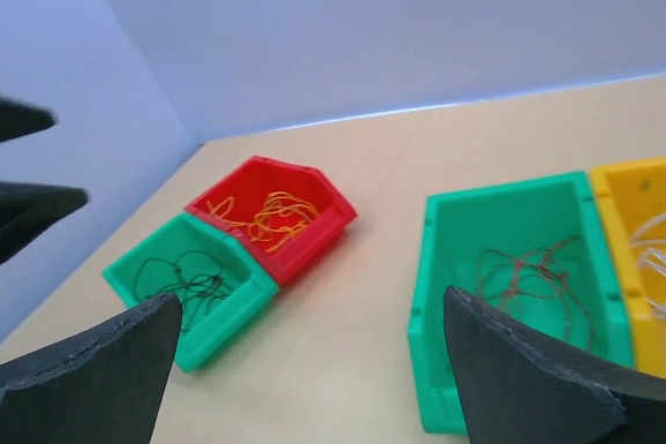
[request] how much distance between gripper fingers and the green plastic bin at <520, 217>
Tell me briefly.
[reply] Measured from the fingertips, the green plastic bin at <520, 217> is 26.3cm away.
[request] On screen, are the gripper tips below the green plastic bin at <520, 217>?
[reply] Yes.
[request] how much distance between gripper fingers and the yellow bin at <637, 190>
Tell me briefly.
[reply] Measured from the fingertips, the yellow bin at <637, 190> is 28.4cm away.
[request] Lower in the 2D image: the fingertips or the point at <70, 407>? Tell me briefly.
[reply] The point at <70, 407> is lower in the 2D image.
